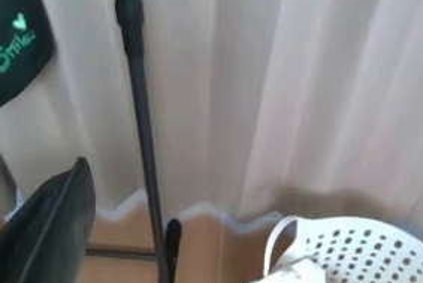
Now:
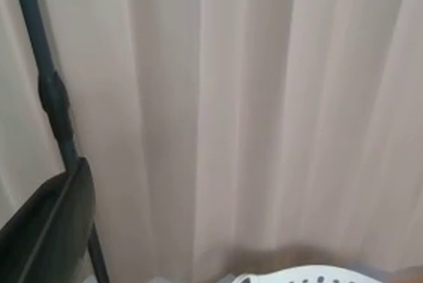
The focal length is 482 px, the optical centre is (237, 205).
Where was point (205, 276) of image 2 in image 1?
[252, 209]
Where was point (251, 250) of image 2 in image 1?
[302, 191]
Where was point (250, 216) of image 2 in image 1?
[307, 157]
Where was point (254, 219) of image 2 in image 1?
[311, 161]
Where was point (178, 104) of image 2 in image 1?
[253, 31]
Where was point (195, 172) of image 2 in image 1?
[258, 105]
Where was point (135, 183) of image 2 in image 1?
[197, 107]
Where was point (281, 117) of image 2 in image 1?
[359, 60]
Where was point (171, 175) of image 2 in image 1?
[234, 104]
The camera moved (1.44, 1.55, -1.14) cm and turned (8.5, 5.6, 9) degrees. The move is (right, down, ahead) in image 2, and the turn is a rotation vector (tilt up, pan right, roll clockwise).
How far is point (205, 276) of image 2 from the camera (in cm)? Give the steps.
Same point in image 1: (252, 209)
Lens distortion: small
Without the rotation = (252, 209) rotated by (-8.5, -5.6, -9) degrees = (211, 282)
Disparity in x = 211 - 205 = 6 px, too small to triangulate
Estimated depth: about 128.8 cm
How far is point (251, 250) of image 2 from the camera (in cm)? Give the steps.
Same point in image 1: (302, 191)
Lens distortion: small
Without the rotation = (302, 191) rotated by (-8.5, -5.6, -9) degrees = (257, 256)
Disparity in x = 257 - 251 = 6 px, too small to triangulate
Estimated depth: about 123.7 cm
